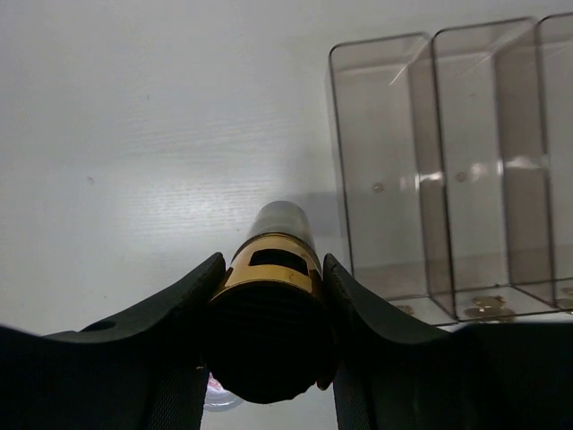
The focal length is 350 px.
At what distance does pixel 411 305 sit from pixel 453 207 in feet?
0.335

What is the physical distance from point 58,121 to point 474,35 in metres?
0.390

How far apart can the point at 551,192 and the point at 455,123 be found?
0.113 m

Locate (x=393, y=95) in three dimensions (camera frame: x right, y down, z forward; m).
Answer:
(0.100, -0.114, 0.326)

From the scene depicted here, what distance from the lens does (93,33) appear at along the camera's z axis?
1.084 ft

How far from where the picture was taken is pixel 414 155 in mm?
330

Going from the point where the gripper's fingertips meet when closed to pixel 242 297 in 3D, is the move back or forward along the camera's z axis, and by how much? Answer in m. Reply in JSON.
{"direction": "back", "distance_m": 0.050}

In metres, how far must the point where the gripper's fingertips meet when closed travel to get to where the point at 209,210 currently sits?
0.204

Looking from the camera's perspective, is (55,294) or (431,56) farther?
(55,294)

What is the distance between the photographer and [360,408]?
0.069 meters

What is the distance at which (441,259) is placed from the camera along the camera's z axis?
337 millimetres

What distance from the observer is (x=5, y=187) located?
34.5cm

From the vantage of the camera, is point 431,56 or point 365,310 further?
point 431,56

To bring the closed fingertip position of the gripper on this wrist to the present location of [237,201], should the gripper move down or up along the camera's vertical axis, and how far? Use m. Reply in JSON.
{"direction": "up", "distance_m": 0.033}

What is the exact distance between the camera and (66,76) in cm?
33.4

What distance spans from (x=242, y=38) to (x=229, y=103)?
60mm

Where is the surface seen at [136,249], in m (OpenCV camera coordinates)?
(-0.148, 0.031, 0.346)

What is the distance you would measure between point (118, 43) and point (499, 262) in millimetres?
419

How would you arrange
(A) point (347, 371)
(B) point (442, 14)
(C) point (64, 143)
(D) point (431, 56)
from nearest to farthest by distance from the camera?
(A) point (347, 371) → (D) point (431, 56) → (B) point (442, 14) → (C) point (64, 143)

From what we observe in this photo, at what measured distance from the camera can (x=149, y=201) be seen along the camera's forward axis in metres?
0.341

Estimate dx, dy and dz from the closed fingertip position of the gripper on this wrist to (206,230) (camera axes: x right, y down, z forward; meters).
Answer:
(-0.072, -0.005, 0.192)

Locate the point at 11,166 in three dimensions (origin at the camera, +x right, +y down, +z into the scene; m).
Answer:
(-0.271, -0.051, 0.343)

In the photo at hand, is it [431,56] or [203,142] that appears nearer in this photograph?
[431,56]

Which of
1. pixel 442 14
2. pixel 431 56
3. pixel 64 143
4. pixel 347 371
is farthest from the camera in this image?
pixel 64 143

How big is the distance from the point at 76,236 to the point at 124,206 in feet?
0.191

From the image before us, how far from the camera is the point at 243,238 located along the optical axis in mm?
341

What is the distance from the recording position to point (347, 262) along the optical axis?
34.0 cm
